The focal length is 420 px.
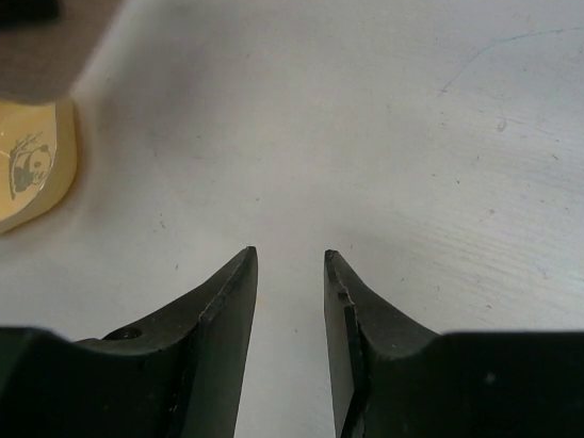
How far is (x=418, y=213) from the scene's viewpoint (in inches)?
9.07

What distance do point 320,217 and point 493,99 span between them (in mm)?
119

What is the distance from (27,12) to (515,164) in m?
0.23

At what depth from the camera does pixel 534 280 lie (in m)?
0.20

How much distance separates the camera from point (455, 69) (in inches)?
9.48

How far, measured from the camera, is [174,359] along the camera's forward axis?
0.06 m

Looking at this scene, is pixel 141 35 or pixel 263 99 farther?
pixel 141 35

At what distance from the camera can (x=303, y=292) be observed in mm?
246

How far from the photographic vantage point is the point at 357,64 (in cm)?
26.7

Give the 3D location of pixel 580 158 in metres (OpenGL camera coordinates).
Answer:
(0.147, 0.031, -0.205)

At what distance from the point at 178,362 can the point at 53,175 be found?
0.30m

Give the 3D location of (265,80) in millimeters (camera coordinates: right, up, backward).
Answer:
(-18, 97, -292)

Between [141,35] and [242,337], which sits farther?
[141,35]

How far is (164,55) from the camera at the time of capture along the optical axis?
1.099 feet

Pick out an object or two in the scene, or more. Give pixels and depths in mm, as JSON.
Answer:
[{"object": "blurred brown plate", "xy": [74, 27], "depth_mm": 196}, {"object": "yellow panda plate", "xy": [19, 171], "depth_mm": 368}]

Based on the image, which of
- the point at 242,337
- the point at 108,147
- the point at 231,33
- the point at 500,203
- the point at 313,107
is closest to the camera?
the point at 242,337

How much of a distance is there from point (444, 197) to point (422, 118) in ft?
0.17

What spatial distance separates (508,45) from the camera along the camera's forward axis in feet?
0.76
